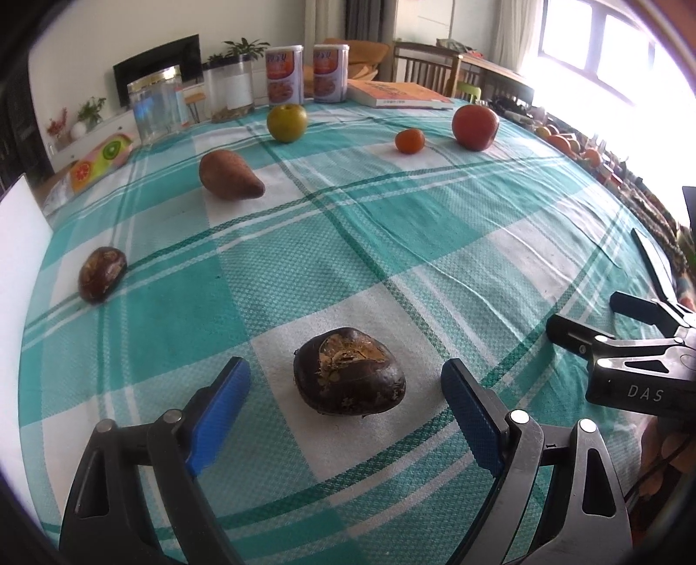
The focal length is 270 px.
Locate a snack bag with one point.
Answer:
(100, 161)

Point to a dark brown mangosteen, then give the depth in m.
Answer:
[349,377], 0.087 m

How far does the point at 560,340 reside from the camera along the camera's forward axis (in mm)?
116

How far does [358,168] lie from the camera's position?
0.235m

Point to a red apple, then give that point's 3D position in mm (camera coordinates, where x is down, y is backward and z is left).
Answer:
(474, 127), at (-201, -266, -164)

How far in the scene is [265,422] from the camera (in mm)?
101

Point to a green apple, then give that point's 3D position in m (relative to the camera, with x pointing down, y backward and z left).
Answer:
[286,123], at (-0.180, -0.250, 0.064)

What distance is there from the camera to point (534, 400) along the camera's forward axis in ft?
0.345

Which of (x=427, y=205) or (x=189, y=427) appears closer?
(x=189, y=427)

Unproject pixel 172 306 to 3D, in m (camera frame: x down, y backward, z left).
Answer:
(0.011, -0.134, 0.100)

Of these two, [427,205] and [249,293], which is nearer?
[249,293]

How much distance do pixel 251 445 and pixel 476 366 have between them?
4.37 inches

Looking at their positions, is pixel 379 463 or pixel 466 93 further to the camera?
pixel 466 93

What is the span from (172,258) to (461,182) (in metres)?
0.261

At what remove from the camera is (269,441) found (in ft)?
0.315

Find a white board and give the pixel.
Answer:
[20,244]

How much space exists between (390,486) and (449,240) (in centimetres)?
15.7

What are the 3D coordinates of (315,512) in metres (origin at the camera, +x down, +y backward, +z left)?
(0.088, -0.078, 0.012)

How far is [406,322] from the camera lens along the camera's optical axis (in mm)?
134

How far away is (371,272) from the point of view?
0.154m

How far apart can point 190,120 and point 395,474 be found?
50.5cm

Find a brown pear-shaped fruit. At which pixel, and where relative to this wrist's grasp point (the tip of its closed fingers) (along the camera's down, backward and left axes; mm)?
[229, 175], offset (-119, -47, 86)

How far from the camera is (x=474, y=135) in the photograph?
27.3 centimetres
